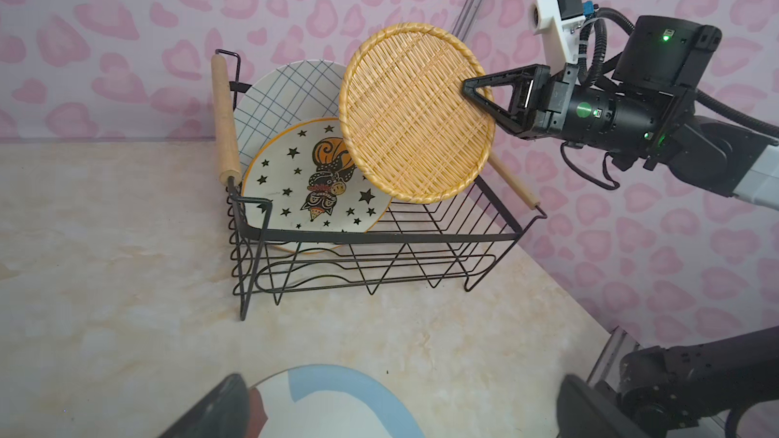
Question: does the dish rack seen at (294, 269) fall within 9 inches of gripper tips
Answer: Nope.

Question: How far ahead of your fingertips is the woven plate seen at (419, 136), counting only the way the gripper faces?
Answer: In the pointing direction, the distance still to close between the jaws and the woven plate is 11.5 inches.

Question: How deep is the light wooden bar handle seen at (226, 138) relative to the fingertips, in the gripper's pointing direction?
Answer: The along-axis distance from the fingertips to the light wooden bar handle seen at (226, 138) works out to 9.5 inches.

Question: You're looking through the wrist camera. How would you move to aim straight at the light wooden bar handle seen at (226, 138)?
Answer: Lining the jaws up with the light wooden bar handle seen at (226, 138) requires a translation of 6.2 inches to the left and 0.2 inches up.

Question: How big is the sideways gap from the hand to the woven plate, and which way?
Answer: To line the gripper up with the woven plate, it needs to move 1.1 inches to the right.

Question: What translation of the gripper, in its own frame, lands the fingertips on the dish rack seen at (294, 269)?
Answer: The TCP reaches the dish rack seen at (294, 269) after a tool-frame translation of 5.6 inches to the left, 7.5 inches down and 12.4 inches forward.

